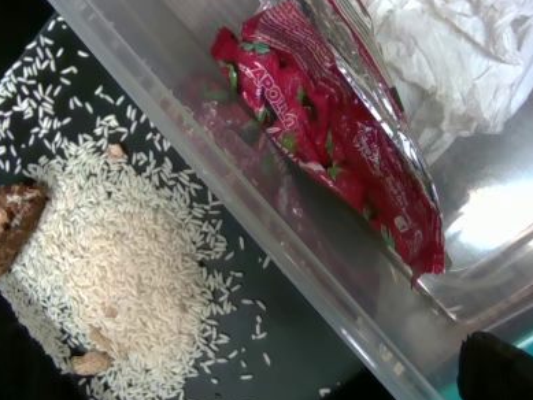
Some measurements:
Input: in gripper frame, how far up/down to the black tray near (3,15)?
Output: up: 2.1 inches
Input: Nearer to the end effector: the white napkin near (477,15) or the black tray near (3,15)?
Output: white napkin
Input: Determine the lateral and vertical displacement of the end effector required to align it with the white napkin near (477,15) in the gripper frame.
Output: right: 3.3 inches and up: 2.3 inches
